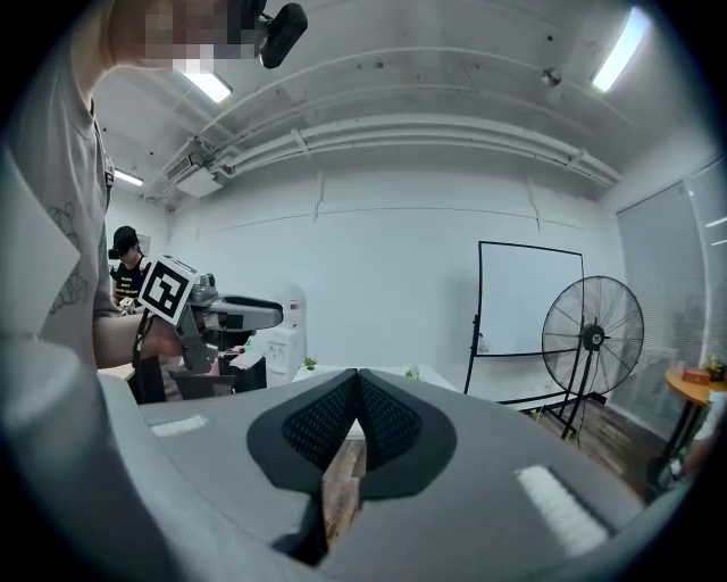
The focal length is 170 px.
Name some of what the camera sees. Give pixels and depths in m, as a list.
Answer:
- table [437, 376]: 0.949 m

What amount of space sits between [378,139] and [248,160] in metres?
1.602

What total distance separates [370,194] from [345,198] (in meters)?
0.275

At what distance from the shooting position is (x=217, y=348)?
201mm

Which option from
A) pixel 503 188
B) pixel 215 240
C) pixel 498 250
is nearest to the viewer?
pixel 498 250

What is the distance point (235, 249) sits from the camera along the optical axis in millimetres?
2081

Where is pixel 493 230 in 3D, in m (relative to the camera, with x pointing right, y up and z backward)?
(1.243, 0.554, -1.367)

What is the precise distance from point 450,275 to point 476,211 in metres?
0.701

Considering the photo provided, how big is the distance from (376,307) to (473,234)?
1149 millimetres

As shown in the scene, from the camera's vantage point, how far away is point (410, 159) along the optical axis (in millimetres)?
1591

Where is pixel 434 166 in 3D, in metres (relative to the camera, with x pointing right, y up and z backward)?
(0.755, 1.295, -1.529)

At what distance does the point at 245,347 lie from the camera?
5.578 ft

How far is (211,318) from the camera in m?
0.178

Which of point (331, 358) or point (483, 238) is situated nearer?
point (483, 238)

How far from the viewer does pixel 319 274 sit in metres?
1.745

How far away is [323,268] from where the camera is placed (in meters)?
1.739

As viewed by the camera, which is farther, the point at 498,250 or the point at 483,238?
the point at 483,238

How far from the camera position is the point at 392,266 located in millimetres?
1578
